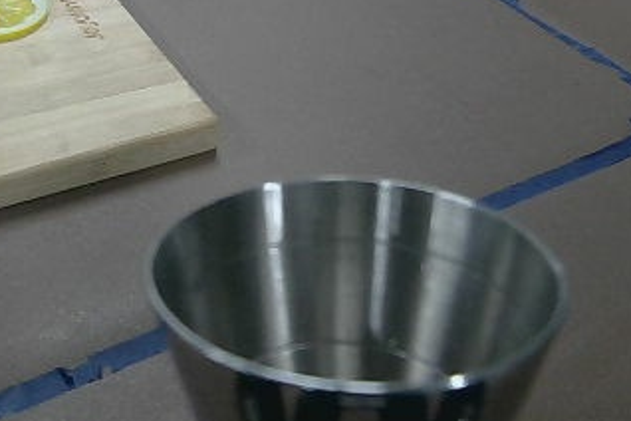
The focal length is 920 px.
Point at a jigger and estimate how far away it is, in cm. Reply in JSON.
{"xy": [362, 326], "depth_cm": 14.1}
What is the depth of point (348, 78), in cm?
48.4
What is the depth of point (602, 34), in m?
0.55
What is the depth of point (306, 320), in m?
0.14
